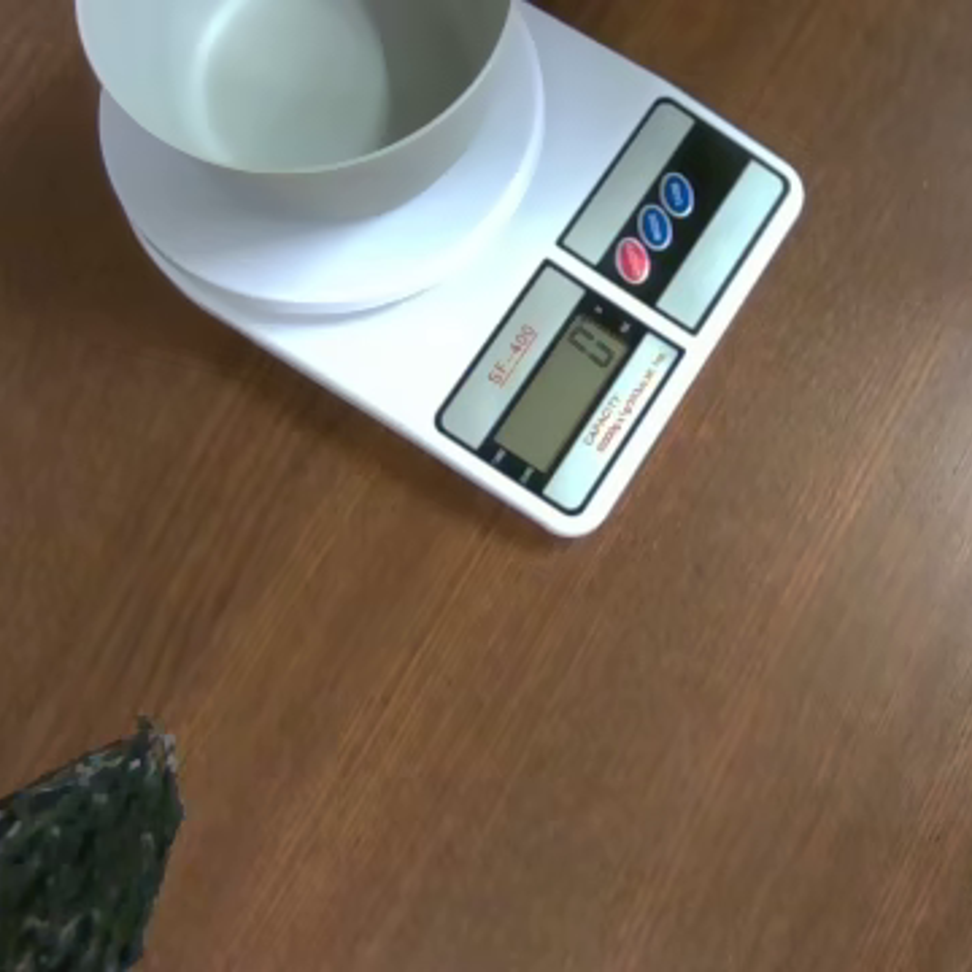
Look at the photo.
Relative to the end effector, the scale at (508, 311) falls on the left.
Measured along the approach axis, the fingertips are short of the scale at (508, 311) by 8.3 in.
